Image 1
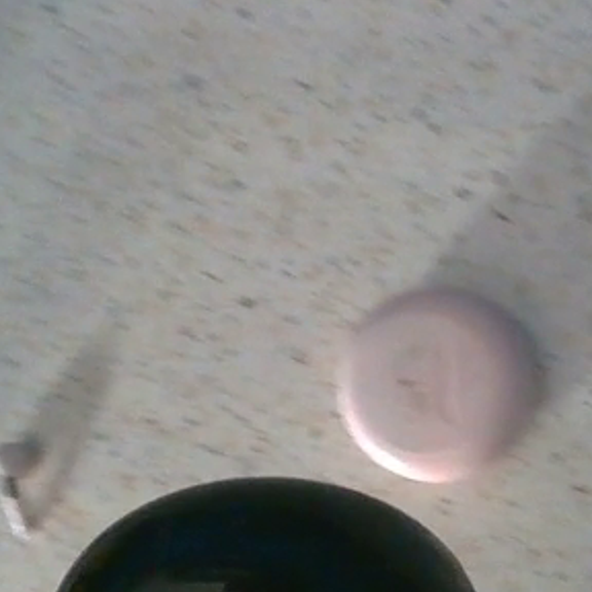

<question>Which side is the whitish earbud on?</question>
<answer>Left.</answer>
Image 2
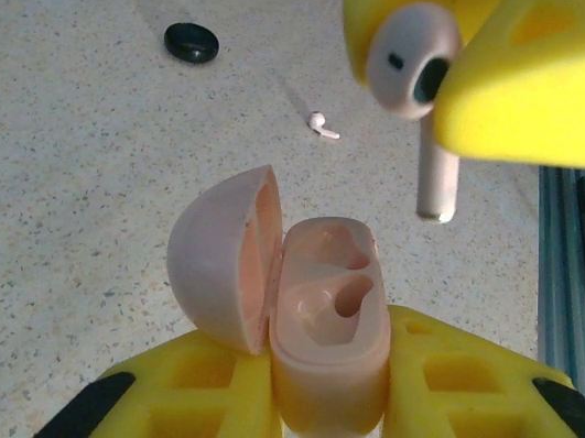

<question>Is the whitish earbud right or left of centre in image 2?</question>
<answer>Right.</answer>
